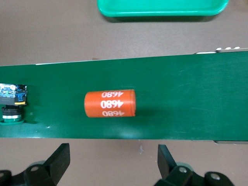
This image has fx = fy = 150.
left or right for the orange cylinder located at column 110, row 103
left
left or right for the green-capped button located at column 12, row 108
left
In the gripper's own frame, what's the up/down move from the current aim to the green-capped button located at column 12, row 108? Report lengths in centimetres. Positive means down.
-1.6
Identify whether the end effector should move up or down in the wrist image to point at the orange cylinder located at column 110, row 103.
up
